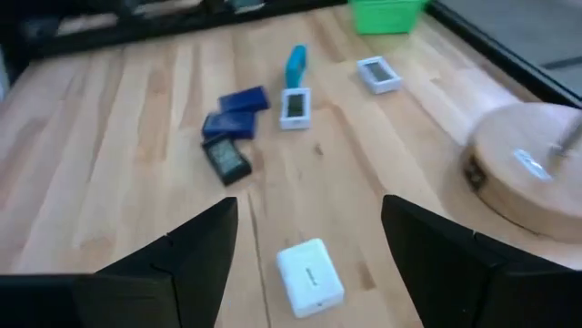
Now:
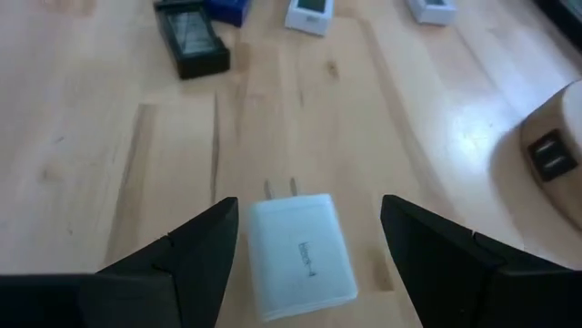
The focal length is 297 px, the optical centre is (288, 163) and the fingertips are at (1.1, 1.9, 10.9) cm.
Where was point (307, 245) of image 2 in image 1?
[311, 269]
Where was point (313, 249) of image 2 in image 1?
[314, 270]
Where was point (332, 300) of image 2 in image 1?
[329, 296]
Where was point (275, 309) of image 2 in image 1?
[298, 306]
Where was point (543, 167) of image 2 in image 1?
[474, 182]
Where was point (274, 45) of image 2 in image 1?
[277, 145]
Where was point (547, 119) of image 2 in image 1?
[469, 149]
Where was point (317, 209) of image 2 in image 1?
[314, 247]
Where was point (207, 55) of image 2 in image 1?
[238, 167]
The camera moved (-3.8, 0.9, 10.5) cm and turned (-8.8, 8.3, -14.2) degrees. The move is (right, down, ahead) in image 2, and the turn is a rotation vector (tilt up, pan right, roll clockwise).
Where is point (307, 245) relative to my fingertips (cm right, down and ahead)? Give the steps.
In image 1: (311, 269)
Lens distortion: small
Without the rotation = (311, 269) rotated by (8.8, -8.3, 14.2) degrees = (248, 218)
Shift in x = 248 - 307 = -59 px
Pixels from centre = 248 - 288 = -40 px
Depth = (focal length · move right - pixels from centre · move ahead) / shift = (297 · (-3.8) - (-40) · 10.5) / (-59) = (-1128.6 - (-420)) / (-59) = -708.6 / (-59) = 12.0 cm
Right of the camera = (x - centre x) · depth / focal length = (307 - 288) · 12.0 / 297 = 0.8 cm
Down from the camera = (y - centre y) · depth / focal length = (245 - 163) · 12.0 / 297 = 3.3 cm
Offset = (right, down, depth) - fingertips = (0.8, 3.3, 12.0) - (1.1, 1.9, 10.9) = (-0.3, 1.4, 1.1) cm
Is that point where the fingertips would close? maybe
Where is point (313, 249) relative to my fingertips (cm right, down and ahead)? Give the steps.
In image 1: (314, 270)
Lens distortion: small
Without the rotation = (314, 270) rotated by (8.8, -8.3, 14.2) degrees = (251, 219)
Shift in x = 251 - 313 = -62 px
Pixels from centre = 251 - 288 = -37 px
Depth = (focal length · move right - pixels from centre · move ahead) / shift = (297 · (-3.8) - (-37) · 10.5) / (-62) = (-1128.6 - (-388.5)) / (-62) = -740.1 / (-62) = 11.9 cm
Right of the camera = (x - centre x) · depth / focal length = (313 - 288) · 11.9 / 297 = 1.0 cm
Down from the camera = (y - centre y) · depth / focal length = (249 - 163) · 11.9 / 297 = 3.4 cm
Offset = (right, down, depth) - fingertips = (1.0, 3.4, 11.9) - (1.1, 1.9, 10.9) = (-0.1, 1.5, 1.0) cm
Is that point where the fingertips would close? no
